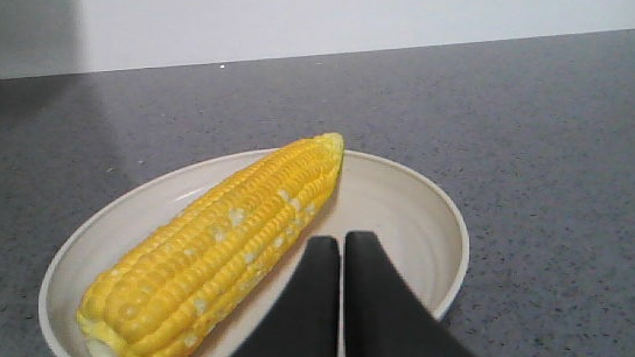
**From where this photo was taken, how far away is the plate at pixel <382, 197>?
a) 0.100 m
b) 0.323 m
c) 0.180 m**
b

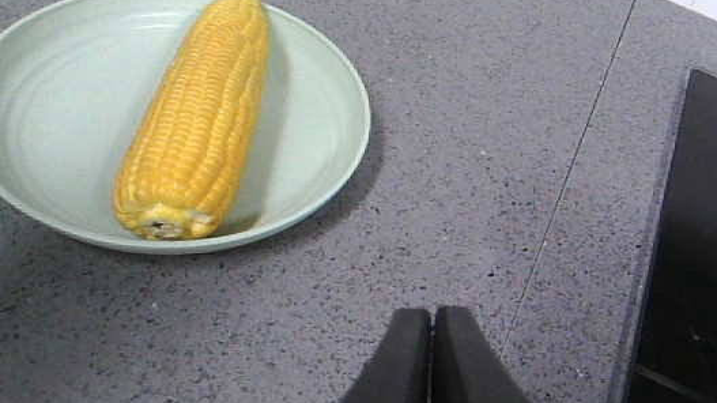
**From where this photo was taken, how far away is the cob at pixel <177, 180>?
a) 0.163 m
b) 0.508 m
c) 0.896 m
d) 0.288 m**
d

